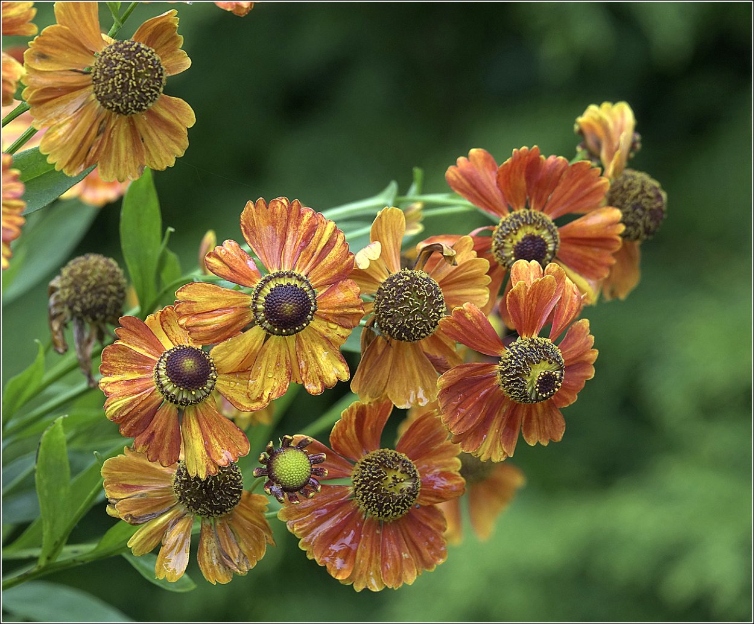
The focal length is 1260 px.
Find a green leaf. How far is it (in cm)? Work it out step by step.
Position in the image: (53, 490)
Endpoints: (50, 562), (57, 419)
Size in the image = sqrt((57 - 50)**2 + (562 - 419)**2) = 143 px
Real size ~ 4.1 cm
Distance = focal length * real size / size in the image = 1260 * 4.1 / 143 = 36.1 cm
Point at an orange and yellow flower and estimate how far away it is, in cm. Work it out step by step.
Position in the image: (278, 301)
Endpoints: (263, 407), (287, 200)
Size in the image = sqrt((287 - 263)**2 + (407 - 200)**2) = 208 px
Real size ~ 5.3 cm
Distance = focal length * real size / size in the image = 1260 * 5.3 / 208 = 32.1 cm
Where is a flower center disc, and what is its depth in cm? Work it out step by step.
Position in the image: (127, 77)
Endpoints: (114, 111), (141, 43)
Size in the image = sqrt((141 - 114)**2 + (111 - 43)**2) = 73 px
Real size ~ 1.9 cm
Distance = focal length * real size / size in the image = 1260 * 1.9 / 73 = 32.8 cm
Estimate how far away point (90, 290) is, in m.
0.40
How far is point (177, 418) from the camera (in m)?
0.32
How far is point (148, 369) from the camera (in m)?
0.32
